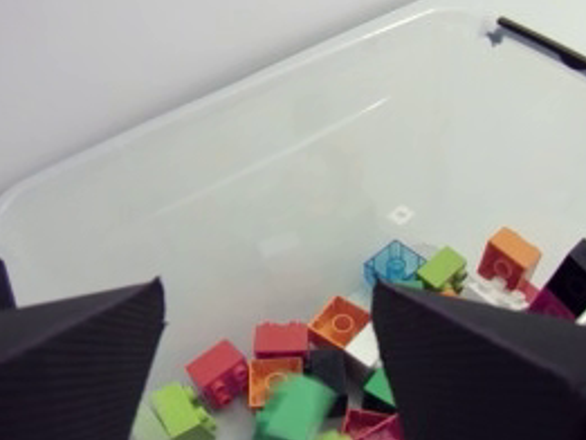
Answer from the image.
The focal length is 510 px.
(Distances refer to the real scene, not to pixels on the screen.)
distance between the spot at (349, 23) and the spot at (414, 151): 39 centimeters
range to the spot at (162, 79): 52 centimeters
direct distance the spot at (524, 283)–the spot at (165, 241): 21 centimeters
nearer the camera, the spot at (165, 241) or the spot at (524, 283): the spot at (165, 241)
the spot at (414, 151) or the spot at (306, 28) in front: the spot at (414, 151)
